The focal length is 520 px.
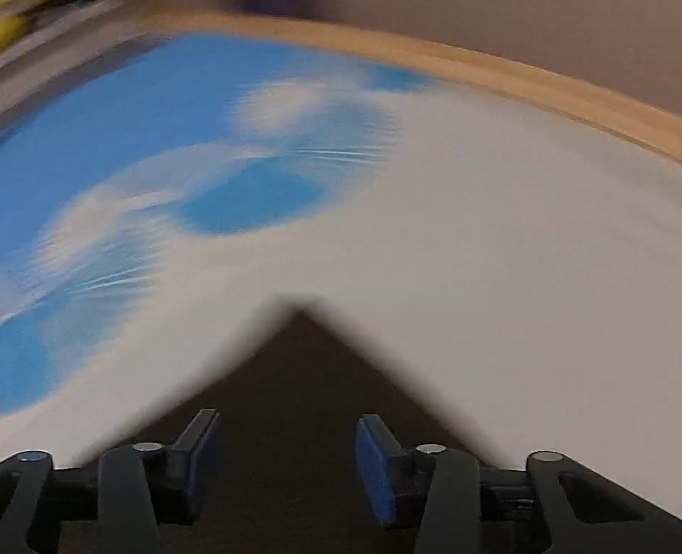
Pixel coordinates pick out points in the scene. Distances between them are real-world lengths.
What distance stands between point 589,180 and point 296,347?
1.031ft

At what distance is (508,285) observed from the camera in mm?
386

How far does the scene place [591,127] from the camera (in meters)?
0.527

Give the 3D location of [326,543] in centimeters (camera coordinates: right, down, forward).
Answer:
(-0.6, 15.0, 27.0)

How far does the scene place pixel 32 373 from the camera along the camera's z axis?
449 millimetres

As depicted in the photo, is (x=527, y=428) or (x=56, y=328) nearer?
(x=527, y=428)

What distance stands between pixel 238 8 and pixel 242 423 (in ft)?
3.783

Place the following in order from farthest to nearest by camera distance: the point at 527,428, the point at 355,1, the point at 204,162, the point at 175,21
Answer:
the point at 175,21, the point at 355,1, the point at 204,162, the point at 527,428

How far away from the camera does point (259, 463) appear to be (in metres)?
0.322

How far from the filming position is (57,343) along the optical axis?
0.474 metres

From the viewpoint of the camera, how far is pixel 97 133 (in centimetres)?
88.4

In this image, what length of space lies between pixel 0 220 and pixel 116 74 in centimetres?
60.3

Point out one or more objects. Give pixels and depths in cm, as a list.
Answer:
- white sheet (507,250): 41.3 cm
- pointed dark brown wedge (288,378): 37.1 cm

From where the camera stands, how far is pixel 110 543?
2.35 inches

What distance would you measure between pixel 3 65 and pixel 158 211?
3.202 ft

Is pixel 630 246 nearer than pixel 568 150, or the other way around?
pixel 630 246

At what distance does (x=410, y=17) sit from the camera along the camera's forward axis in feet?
3.471

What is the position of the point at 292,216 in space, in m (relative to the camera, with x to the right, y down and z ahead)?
(-0.048, -0.061, 0.525)
